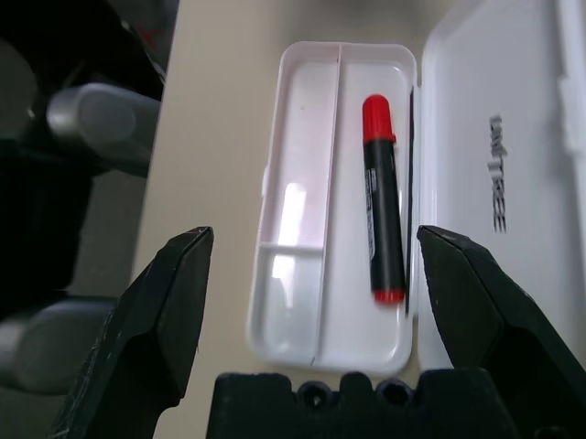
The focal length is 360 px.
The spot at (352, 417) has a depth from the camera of 5.6 cm.
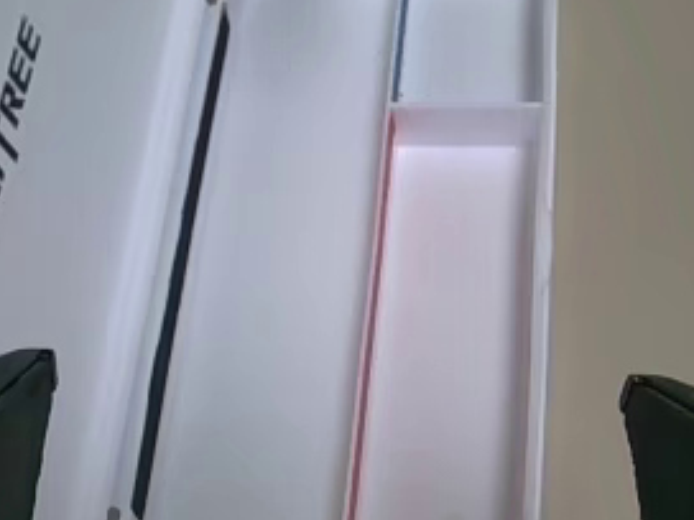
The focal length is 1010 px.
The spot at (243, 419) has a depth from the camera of 22.6 cm.
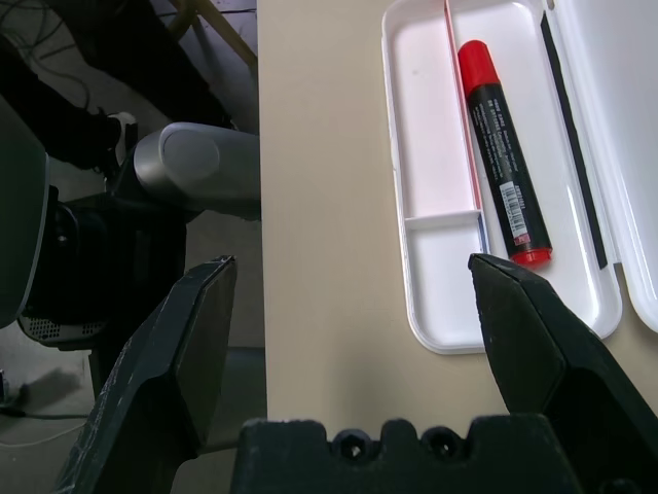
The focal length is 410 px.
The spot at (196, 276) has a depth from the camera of 10.2 cm.
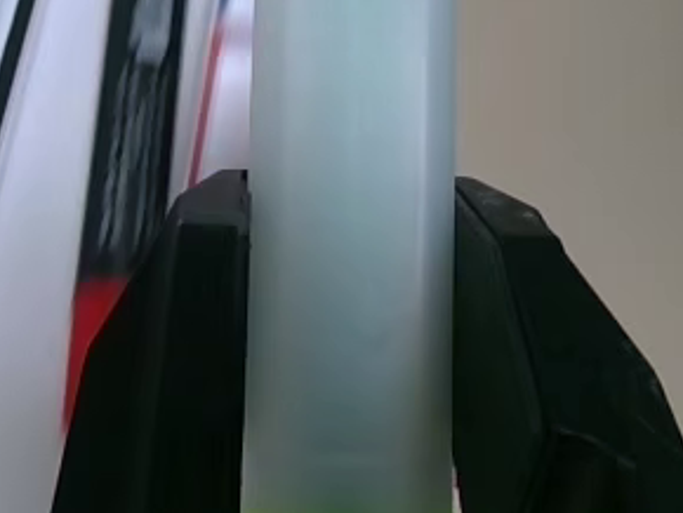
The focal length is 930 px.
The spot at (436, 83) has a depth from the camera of 11.3 cm.
